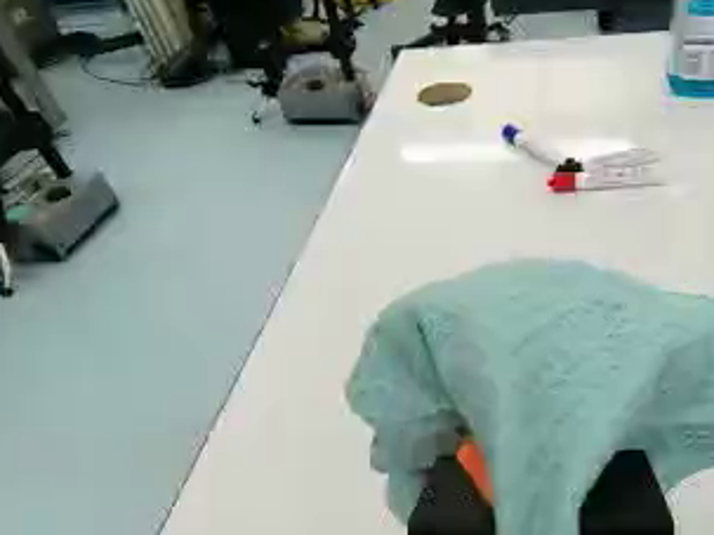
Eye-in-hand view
shallower of the surface at (168, 147) and the surface at (533, 352) ... the surface at (533, 352)
spatial distance the surface at (602, 496) to the surface at (595, 380) ... 3.0 centimetres
the green towel at (571, 373) z distance from camera ... 13.7 centimetres
the surface at (463, 385) range from camera ... 14.2 centimetres
the surface at (142, 90)/the surface at (618, 335) farther from lens ... the surface at (142, 90)
